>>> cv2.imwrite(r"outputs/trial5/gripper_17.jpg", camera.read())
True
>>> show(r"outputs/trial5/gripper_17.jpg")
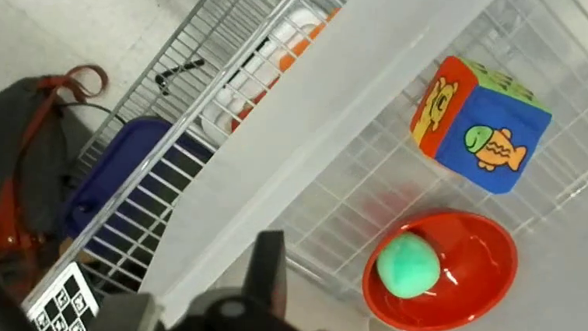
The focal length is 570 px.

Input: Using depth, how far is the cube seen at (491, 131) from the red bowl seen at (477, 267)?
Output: about 0.22 m
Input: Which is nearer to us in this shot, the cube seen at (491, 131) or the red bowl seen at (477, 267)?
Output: the cube
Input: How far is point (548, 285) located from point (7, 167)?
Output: about 1.04 m
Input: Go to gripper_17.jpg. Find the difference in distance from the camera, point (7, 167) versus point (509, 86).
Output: about 0.72 m
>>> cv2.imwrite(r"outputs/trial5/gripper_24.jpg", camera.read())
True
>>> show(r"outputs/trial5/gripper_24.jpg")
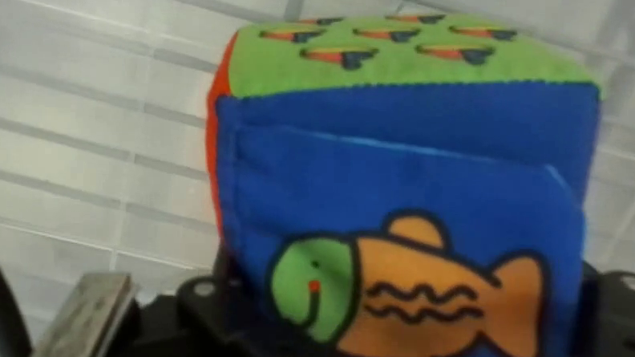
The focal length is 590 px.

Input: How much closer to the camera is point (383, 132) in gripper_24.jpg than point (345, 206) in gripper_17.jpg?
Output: 0.48 m
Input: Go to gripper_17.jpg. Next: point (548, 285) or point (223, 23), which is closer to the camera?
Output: point (548, 285)
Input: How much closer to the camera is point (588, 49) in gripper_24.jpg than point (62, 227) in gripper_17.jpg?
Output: 0.90 m
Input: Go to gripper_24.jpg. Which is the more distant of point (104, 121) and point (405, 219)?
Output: point (104, 121)
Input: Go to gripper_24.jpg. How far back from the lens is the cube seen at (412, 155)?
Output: about 0.11 m
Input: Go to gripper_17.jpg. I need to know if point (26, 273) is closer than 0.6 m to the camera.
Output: nope
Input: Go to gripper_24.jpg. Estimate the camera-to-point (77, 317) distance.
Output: about 0.10 m
